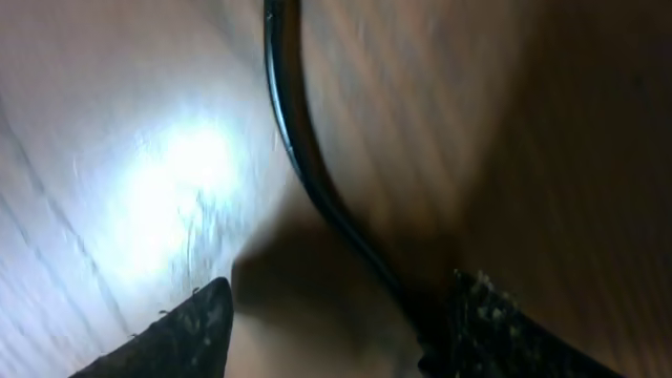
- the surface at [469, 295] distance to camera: 84 mm
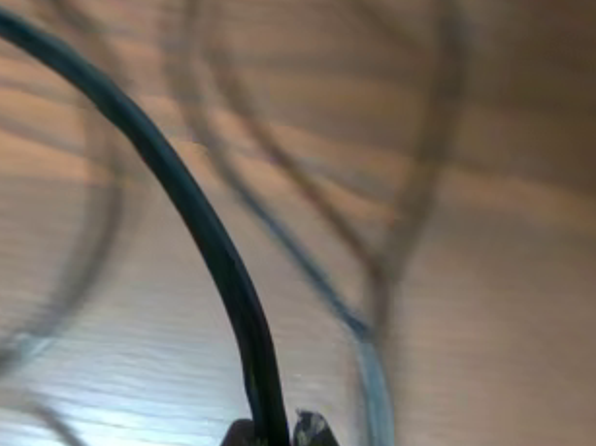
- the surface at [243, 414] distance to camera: 231 mm
